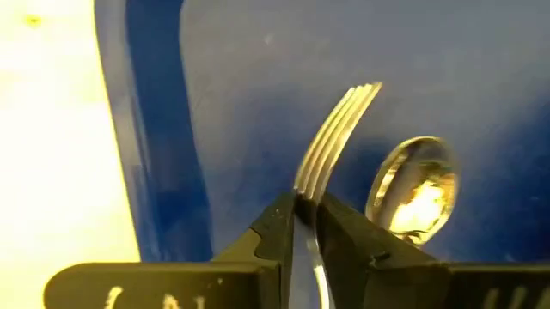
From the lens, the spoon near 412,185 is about 10 cm away.
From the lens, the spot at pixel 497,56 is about 12 cm away.
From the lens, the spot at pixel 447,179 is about 10 cm away.
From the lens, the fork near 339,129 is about 11 cm away.
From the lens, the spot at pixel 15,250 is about 11 cm away.
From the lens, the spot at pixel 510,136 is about 12 cm away.
